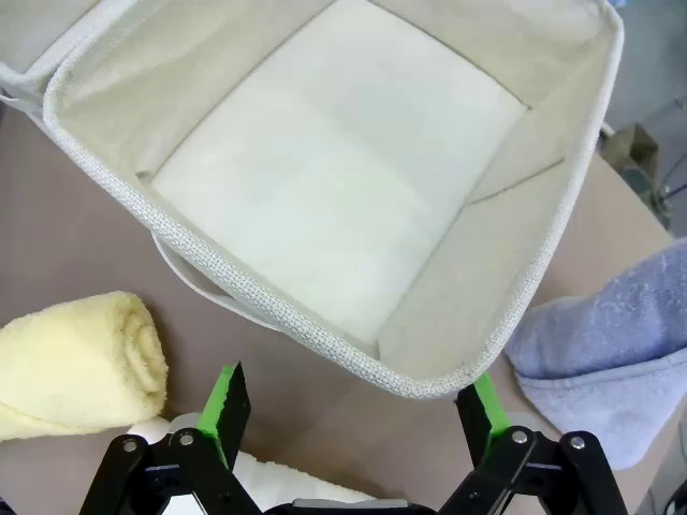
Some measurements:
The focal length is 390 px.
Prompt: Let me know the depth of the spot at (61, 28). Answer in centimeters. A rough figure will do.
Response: 26 centimeters

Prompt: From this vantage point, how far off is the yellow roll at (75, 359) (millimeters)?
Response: 160 millimeters

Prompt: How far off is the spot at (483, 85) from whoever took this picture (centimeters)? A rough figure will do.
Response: 31 centimeters

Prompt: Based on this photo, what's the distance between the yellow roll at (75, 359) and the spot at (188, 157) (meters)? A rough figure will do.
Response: 0.16 meters

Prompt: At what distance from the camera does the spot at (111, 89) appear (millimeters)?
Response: 160 millimeters

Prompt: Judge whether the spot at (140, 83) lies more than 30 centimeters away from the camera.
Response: no

